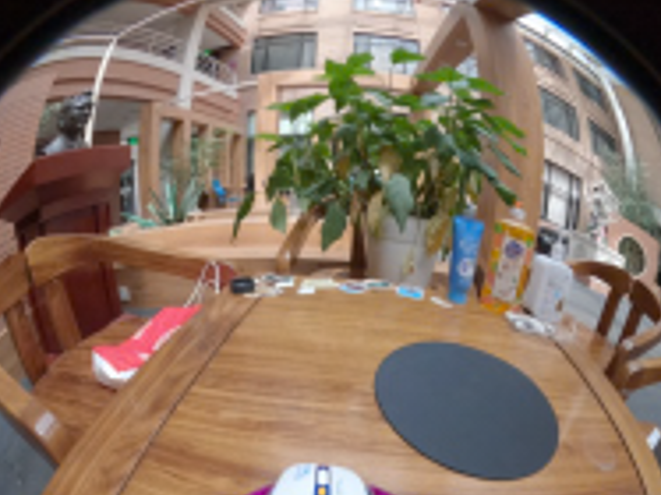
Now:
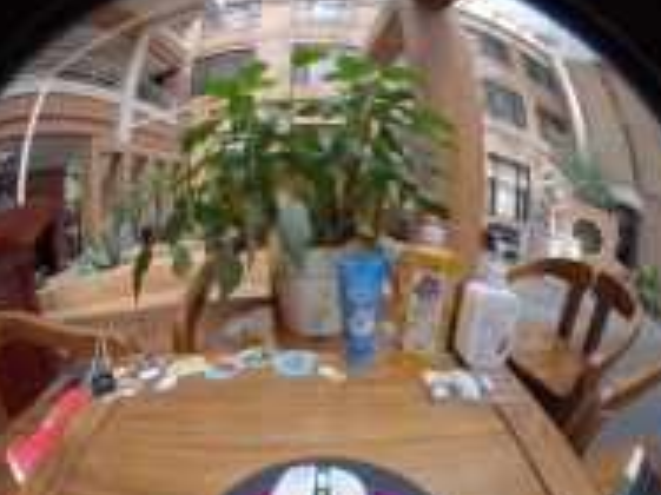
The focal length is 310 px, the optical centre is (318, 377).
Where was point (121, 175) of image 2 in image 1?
[181, 140]
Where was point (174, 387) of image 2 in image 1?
[314, 294]
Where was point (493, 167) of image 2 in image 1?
[547, 174]
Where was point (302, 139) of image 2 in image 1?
[400, 125]
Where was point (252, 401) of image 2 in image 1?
[387, 308]
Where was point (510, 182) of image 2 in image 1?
[563, 190]
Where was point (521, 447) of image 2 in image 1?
[575, 369]
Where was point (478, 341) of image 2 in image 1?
[543, 298]
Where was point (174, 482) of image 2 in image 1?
[343, 346]
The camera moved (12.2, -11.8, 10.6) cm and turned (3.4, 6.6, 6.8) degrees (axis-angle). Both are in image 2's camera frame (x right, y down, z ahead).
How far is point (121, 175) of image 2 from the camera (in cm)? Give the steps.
In image 1: (181, 140)
Lens distortion: too large to triangulate
Depth ~ 395.7 cm
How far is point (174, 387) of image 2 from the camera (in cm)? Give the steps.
In image 1: (314, 294)
Lens distortion: too large to triangulate
Depth ~ 40.2 cm
